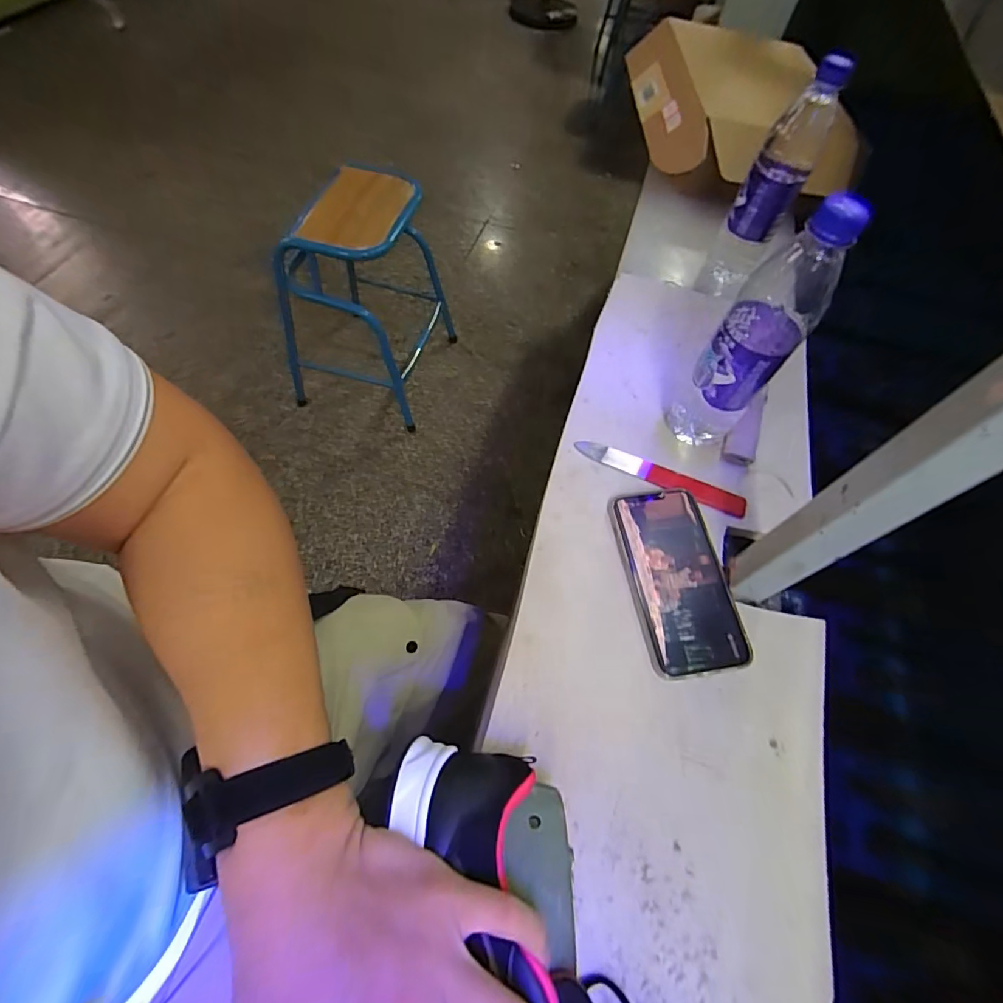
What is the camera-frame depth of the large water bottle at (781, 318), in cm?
40.8
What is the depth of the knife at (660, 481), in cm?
47.5
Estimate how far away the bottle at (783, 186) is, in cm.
57.0
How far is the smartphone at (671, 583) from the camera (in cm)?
42.2
